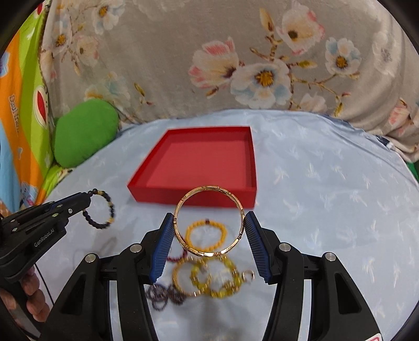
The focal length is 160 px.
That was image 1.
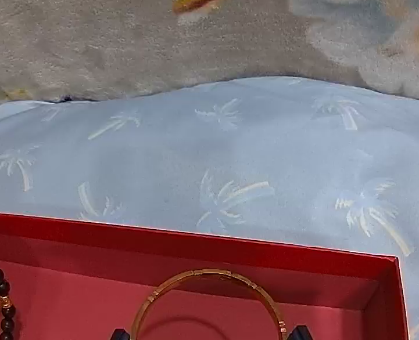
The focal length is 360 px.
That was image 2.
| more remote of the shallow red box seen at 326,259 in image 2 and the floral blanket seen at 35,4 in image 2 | the floral blanket |
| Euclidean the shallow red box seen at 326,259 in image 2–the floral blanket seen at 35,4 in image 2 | 31 cm |
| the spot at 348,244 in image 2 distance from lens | 19 cm |
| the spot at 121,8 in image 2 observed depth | 28 cm |
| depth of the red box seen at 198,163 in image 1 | 40 cm |
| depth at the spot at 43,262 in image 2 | 20 cm |
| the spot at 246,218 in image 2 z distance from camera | 21 cm |
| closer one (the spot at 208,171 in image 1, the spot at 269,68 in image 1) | the spot at 208,171 in image 1 |
